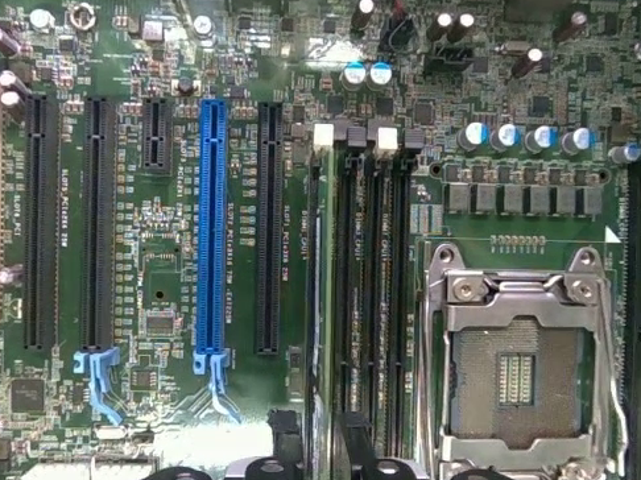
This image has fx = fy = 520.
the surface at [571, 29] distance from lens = 20 centimetres
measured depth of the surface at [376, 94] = 20 centimetres
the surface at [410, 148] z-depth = 18 centimetres
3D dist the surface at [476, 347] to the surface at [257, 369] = 8 centimetres
